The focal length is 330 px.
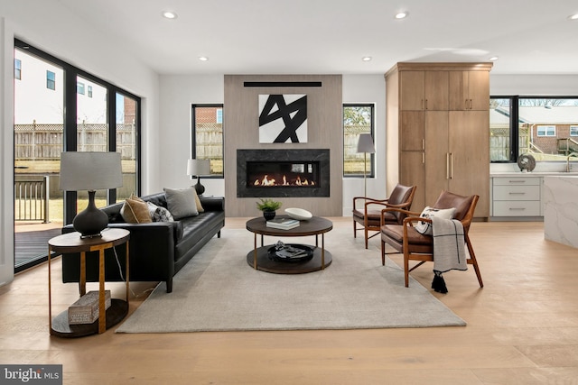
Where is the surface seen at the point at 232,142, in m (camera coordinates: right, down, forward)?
(-1.11, -1.00, 6.55)

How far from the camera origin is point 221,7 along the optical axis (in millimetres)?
3773

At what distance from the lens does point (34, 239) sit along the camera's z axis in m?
3.91

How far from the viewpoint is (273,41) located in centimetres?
483

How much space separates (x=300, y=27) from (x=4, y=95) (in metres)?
3.28

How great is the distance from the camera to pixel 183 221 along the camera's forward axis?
3848mm

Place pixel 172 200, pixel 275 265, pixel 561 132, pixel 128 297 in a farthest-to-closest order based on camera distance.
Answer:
pixel 561 132, pixel 172 200, pixel 275 265, pixel 128 297

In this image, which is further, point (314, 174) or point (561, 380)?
point (314, 174)

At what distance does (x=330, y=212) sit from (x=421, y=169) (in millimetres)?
1882

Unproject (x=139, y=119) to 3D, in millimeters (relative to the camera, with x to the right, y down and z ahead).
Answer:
(-2725, -1334, 6051)

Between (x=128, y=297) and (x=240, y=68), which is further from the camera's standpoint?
(x=240, y=68)

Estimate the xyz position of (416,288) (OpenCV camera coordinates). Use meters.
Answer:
(1.07, 0.81, 2.79)

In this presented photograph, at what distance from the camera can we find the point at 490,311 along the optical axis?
7.72ft

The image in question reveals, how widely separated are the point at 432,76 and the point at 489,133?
1.67 metres

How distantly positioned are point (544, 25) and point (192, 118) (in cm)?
583

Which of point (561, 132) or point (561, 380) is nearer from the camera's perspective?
point (561, 380)

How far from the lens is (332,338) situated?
1.99 m

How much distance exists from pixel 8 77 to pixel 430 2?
425 cm

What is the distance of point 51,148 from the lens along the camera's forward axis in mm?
3760

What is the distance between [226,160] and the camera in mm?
6566

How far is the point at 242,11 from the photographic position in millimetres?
3867

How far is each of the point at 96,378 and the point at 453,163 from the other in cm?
603

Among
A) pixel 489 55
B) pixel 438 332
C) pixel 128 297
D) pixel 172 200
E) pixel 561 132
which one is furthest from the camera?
pixel 561 132
